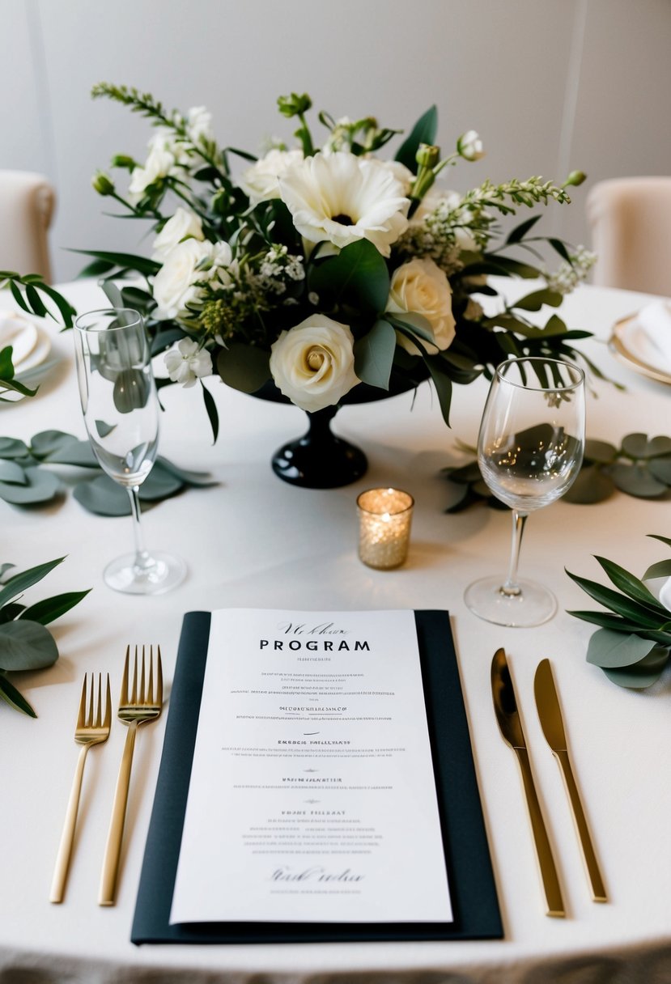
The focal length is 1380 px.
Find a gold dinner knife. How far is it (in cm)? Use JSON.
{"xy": [528, 778], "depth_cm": 91.7}
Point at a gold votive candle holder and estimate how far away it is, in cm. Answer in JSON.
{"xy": [384, 527], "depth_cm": 110.9}
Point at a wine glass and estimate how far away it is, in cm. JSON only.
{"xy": [124, 430], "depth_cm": 105.7}
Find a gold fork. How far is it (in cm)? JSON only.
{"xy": [133, 718], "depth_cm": 96.3}
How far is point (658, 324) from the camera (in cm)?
147.0
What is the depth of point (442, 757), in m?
0.934
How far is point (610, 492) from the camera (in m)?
1.237
